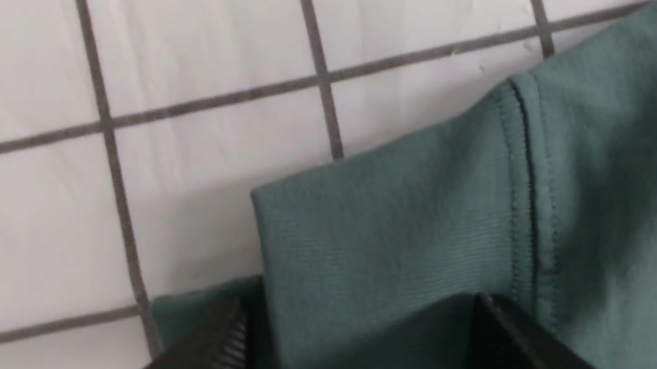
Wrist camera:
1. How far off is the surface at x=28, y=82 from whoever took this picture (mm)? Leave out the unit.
131
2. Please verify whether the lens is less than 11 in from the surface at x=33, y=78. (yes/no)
Yes
